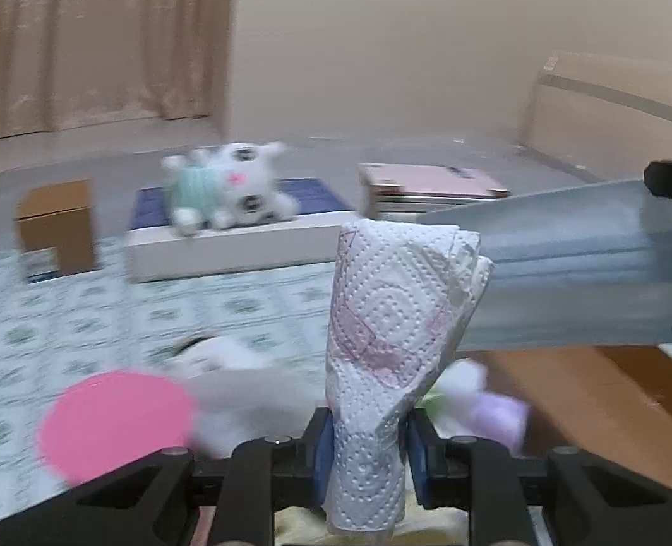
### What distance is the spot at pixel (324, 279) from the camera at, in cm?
65.8cm.

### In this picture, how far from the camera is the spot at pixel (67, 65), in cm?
172.6cm.

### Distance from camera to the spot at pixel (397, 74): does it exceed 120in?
No.

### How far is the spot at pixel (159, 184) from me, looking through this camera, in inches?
40.2in.

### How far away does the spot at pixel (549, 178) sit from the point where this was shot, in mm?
1369mm.

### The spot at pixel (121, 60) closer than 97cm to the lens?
No.

